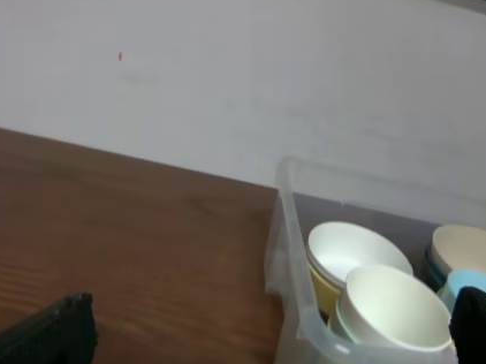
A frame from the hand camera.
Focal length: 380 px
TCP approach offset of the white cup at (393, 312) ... 0.137 m
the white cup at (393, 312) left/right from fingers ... right: 0.096 m
